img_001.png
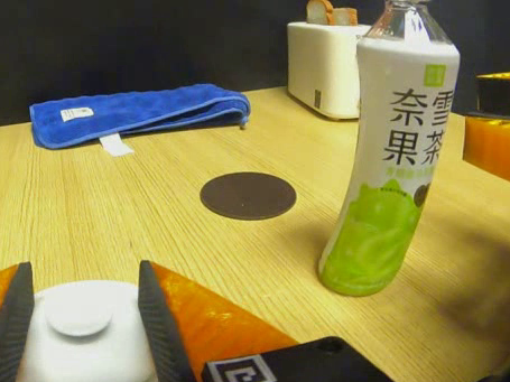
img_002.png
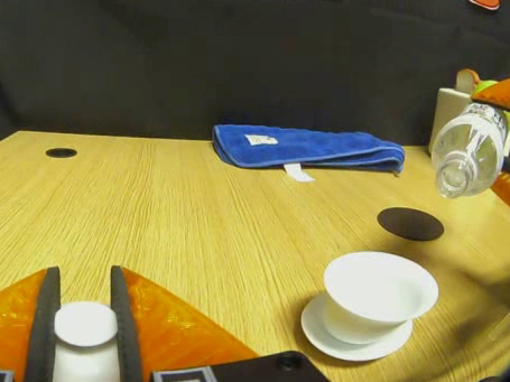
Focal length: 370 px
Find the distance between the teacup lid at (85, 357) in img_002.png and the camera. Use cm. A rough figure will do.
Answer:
9 cm
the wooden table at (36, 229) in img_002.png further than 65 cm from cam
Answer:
Nope
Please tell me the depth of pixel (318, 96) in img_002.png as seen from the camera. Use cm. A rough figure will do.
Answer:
71 cm
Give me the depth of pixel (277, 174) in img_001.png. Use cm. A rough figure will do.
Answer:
43 cm
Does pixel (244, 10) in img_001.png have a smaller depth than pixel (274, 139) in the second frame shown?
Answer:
Yep
